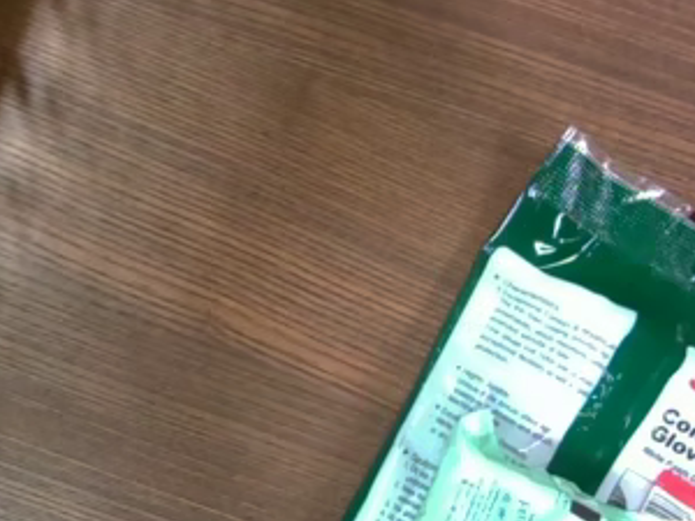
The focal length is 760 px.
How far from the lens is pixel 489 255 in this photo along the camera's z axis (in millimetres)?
275

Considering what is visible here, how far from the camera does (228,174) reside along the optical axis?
0.269 m

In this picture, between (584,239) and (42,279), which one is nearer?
(42,279)

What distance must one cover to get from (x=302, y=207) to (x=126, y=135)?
0.223 ft

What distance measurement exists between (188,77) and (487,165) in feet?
0.368

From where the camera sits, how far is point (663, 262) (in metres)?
0.282

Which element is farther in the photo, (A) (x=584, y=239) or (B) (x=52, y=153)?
(A) (x=584, y=239)

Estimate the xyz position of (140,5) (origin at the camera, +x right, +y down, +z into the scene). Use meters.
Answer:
(-0.075, -0.092, 0.269)

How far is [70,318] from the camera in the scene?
0.254 metres

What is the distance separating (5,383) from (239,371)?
0.273 ft

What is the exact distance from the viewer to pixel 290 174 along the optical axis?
273 mm

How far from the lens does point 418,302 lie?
0.277 m

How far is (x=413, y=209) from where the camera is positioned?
0.919 feet

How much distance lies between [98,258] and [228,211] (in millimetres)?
49

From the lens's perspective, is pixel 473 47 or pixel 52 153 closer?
pixel 52 153

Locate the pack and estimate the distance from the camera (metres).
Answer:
(582,471), 0.269 metres

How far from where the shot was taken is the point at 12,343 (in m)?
0.249

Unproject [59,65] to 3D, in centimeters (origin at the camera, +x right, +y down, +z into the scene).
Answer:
(-10.4, -7.0, 26.2)
